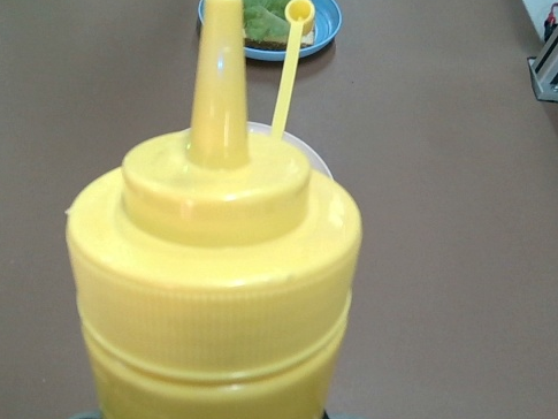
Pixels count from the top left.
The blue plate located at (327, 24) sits 0.634 m from the camera.
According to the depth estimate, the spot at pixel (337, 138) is 0.523 m from the camera.
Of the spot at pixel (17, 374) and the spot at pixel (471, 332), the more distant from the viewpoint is the spot at pixel (471, 332).
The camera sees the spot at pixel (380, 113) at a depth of 0.557 m.
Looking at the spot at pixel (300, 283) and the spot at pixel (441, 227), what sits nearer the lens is the spot at pixel (300, 283).
